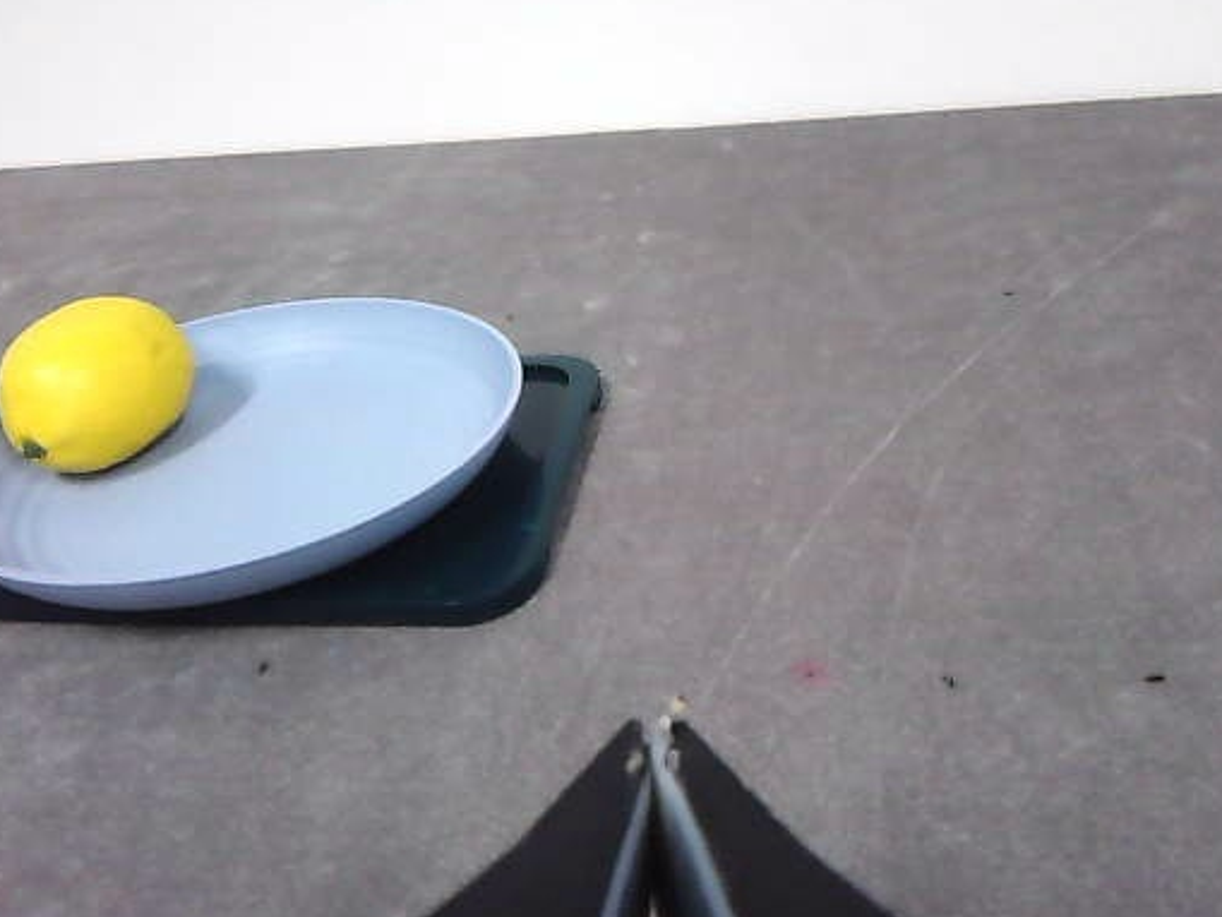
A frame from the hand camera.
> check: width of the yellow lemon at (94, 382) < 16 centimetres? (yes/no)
yes
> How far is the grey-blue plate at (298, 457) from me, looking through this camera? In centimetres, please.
39.9 centimetres
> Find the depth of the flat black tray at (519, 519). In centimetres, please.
35.9 centimetres
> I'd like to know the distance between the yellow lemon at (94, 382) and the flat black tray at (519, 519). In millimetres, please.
156 millimetres
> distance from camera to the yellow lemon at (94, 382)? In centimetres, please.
37.4 centimetres
